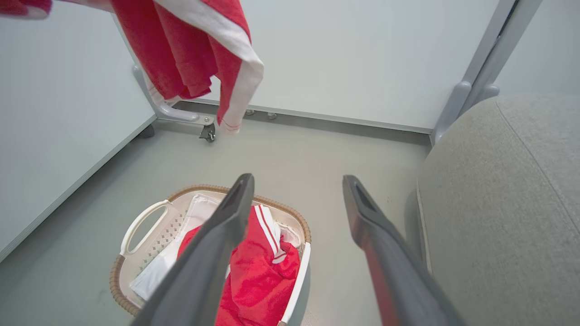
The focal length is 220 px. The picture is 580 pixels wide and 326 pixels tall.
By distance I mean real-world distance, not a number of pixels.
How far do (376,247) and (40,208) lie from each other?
74.2 centimetres

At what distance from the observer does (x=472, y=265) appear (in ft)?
0.84

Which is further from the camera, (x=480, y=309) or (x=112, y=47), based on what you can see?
(x=112, y=47)

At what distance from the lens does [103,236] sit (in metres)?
0.54

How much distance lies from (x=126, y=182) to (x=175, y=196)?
35.6 centimetres

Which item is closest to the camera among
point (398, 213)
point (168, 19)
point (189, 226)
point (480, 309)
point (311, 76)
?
point (168, 19)

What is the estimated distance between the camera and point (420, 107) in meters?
0.64

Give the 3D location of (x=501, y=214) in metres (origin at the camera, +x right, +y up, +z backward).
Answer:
(0.238, -0.060, -0.241)

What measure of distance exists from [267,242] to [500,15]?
67.6 centimetres

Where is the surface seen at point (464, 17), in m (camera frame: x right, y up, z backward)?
(0.388, 0.319, -0.473)

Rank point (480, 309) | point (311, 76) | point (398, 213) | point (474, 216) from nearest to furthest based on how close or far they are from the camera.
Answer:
point (480, 309), point (474, 216), point (398, 213), point (311, 76)

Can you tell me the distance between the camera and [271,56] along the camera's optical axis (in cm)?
65.2

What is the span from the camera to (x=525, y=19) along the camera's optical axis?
0.45m

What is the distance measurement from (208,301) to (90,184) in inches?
33.24

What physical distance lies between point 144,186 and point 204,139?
0.24 meters

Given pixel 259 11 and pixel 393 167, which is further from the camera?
pixel 393 167

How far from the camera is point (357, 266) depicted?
0.47 meters

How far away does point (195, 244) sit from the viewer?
0.228 feet

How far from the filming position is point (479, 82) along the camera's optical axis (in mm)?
552

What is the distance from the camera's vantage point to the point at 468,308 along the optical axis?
0.807ft

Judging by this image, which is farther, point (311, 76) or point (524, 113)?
point (311, 76)

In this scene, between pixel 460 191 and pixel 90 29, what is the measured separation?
84.8 centimetres

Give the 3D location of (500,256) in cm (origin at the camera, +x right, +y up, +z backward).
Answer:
(22.2, -10.0, -22.4)
